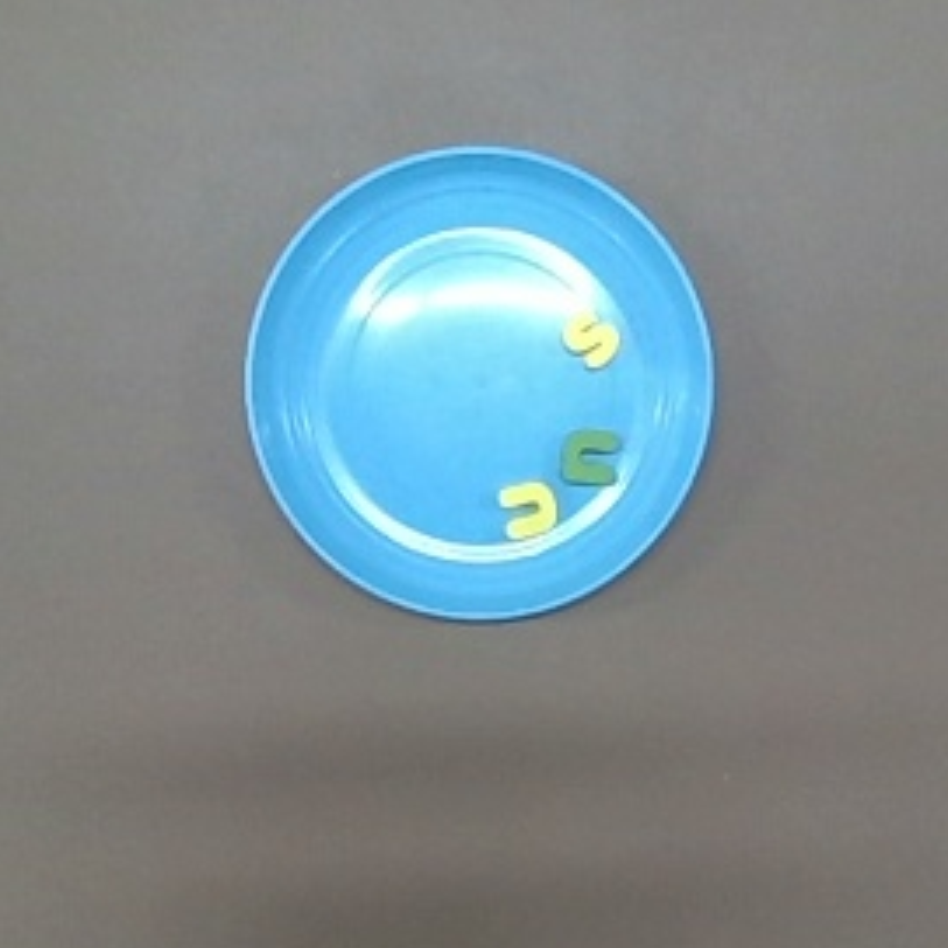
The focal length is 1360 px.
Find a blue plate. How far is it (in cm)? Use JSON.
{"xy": [480, 334], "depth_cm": 58.5}
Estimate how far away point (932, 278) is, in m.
0.590
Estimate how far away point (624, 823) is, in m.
0.630
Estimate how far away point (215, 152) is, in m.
0.577
